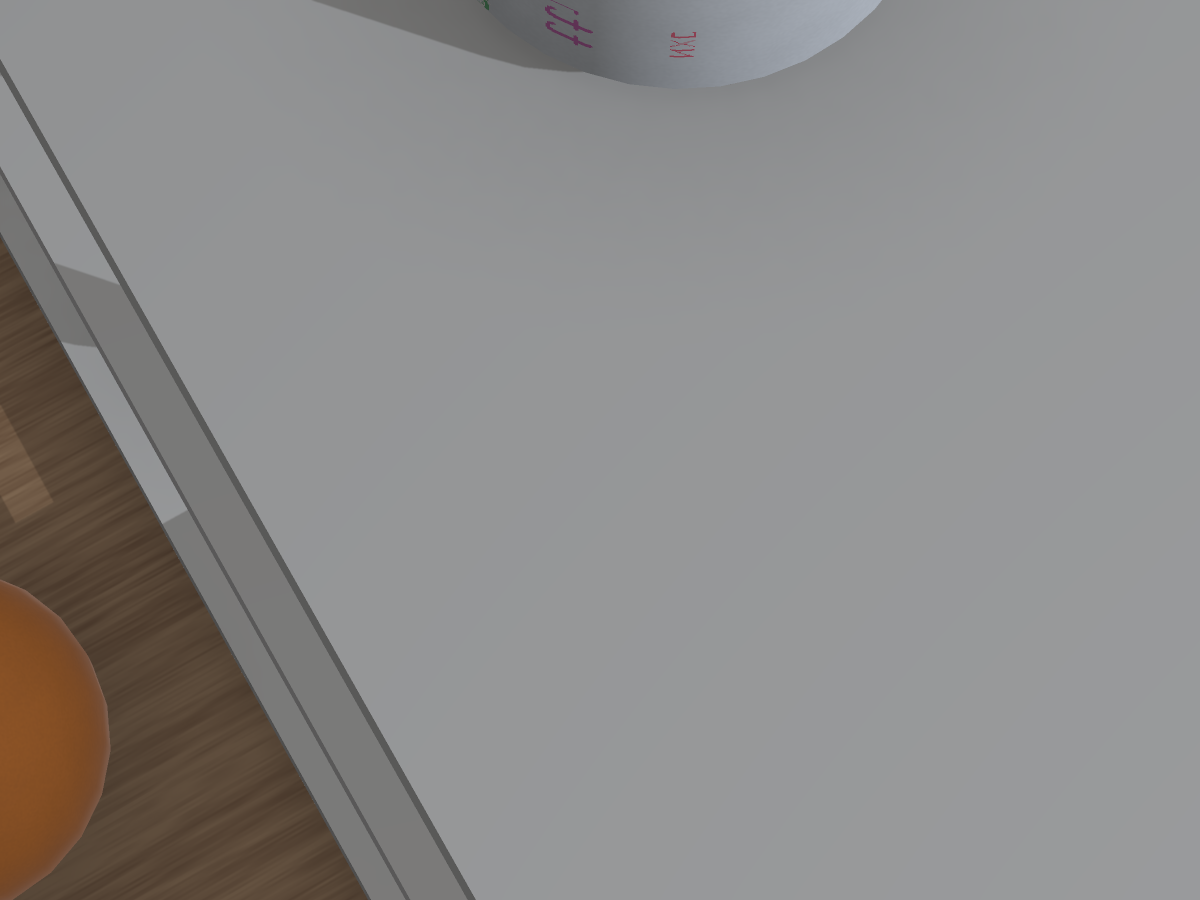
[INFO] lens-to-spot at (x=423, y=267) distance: 474mm
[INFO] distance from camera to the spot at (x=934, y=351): 471mm
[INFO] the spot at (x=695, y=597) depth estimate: 458mm
